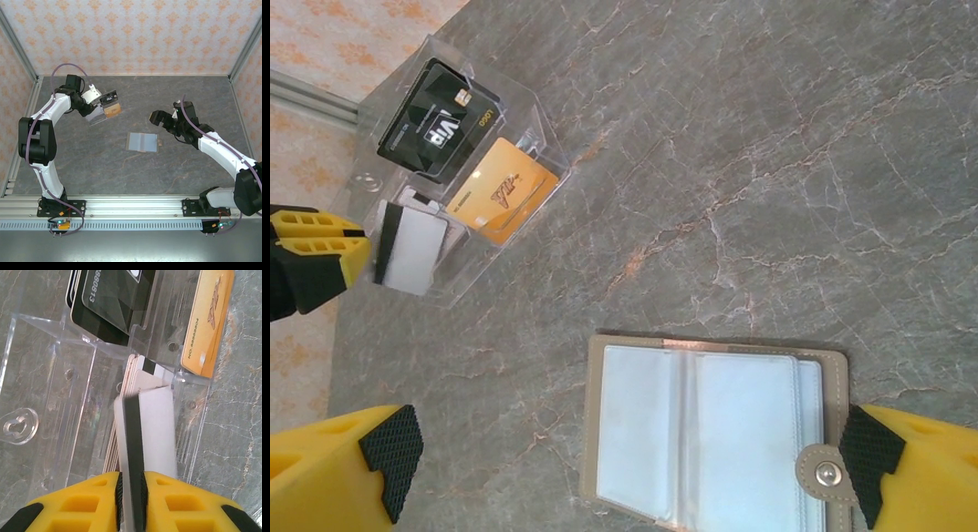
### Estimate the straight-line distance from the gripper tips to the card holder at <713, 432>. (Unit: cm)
15.1

